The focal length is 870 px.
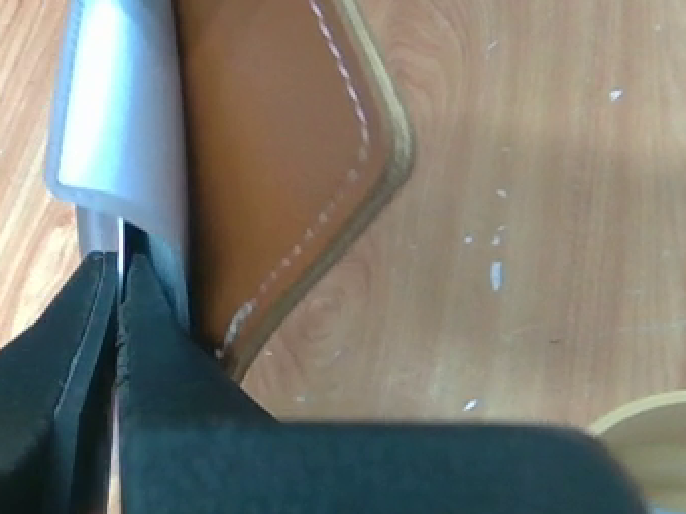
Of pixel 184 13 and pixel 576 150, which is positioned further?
pixel 576 150

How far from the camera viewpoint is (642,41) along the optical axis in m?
0.291

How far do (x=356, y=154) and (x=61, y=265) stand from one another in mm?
212

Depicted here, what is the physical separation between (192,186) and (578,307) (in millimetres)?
171

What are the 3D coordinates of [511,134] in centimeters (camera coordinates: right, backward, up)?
(5.0, -28.2, 3.9)

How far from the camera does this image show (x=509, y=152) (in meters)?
0.280

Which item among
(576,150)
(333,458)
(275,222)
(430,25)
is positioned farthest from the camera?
(430,25)

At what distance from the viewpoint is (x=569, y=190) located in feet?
0.895

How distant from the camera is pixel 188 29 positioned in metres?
0.112

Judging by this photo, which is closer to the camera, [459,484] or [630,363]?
[459,484]

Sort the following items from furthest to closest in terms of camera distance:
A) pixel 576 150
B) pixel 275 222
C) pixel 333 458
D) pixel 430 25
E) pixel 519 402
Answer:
pixel 430 25 > pixel 576 150 > pixel 519 402 > pixel 275 222 > pixel 333 458

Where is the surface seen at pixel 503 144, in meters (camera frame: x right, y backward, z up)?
(0.048, -0.281, 0.035)

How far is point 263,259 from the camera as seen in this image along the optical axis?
0.098 m

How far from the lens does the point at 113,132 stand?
3.78 inches

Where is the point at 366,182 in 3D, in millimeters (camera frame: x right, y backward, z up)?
(2, -84, 7)

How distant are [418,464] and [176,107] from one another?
0.081m

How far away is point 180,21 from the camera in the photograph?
114mm

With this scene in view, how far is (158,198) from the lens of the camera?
9.7 centimetres

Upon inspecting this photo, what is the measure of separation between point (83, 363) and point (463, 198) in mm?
194

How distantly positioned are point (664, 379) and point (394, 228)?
0.080 metres

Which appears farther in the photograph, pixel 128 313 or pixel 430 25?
pixel 430 25

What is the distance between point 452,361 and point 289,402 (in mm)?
46

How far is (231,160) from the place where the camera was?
0.103 metres
